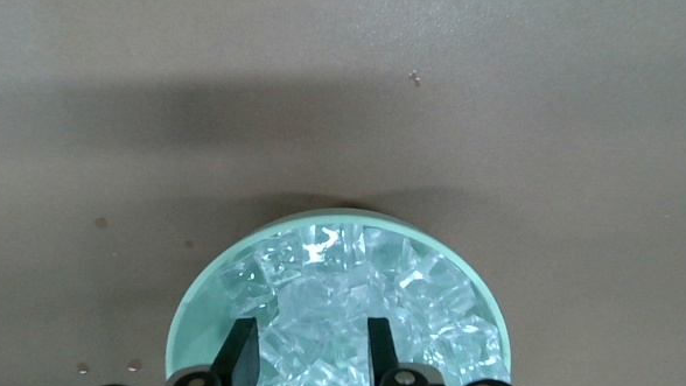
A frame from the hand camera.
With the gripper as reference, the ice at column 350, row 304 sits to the right.
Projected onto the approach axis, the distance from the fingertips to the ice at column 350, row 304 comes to 2.1 centimetres.
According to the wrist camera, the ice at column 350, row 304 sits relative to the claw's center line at 0.5 centimetres up.
